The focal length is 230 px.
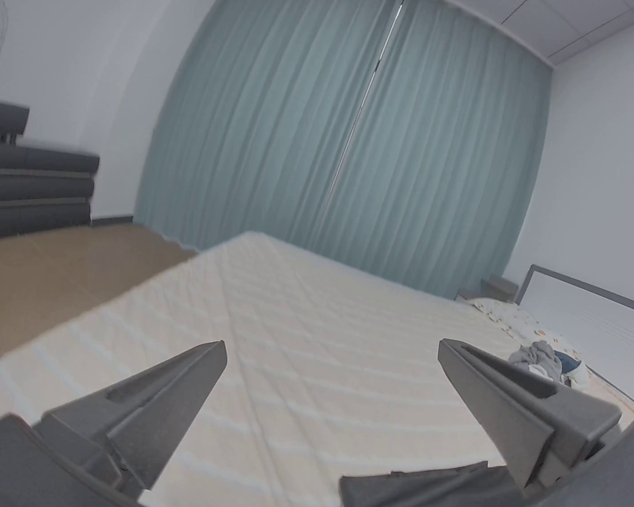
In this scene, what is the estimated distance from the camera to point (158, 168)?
66.31 inches

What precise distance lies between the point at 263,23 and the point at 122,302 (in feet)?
7.28

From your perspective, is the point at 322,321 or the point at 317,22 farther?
the point at 317,22

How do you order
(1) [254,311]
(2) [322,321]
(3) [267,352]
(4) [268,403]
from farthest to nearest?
(2) [322,321], (1) [254,311], (3) [267,352], (4) [268,403]

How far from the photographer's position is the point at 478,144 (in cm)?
147.9

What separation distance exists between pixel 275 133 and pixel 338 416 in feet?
5.66

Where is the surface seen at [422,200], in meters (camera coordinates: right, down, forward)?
(0.801, -0.395, 1.623)

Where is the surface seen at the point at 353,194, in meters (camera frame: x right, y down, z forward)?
(0.267, -0.434, 1.652)

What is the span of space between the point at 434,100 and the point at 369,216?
107.3 centimetres

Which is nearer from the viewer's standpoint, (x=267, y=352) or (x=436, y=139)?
(x=267, y=352)

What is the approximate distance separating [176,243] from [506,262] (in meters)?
2.89

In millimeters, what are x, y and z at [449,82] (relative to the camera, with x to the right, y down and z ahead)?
(1053, -1360, 1385)

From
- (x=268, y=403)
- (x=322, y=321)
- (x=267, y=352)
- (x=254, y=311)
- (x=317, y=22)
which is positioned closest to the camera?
(x=268, y=403)

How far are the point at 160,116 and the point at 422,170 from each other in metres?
2.22

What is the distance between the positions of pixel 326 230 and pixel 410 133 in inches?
38.50

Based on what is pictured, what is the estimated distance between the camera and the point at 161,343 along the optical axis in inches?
14.07

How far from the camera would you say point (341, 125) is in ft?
5.04

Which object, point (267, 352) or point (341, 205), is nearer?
point (267, 352)

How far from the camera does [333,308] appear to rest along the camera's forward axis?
2.555 feet

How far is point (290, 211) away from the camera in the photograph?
1.71m

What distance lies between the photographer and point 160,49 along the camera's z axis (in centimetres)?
118.8

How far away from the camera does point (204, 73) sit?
58.53 inches

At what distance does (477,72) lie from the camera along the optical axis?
1.33 metres
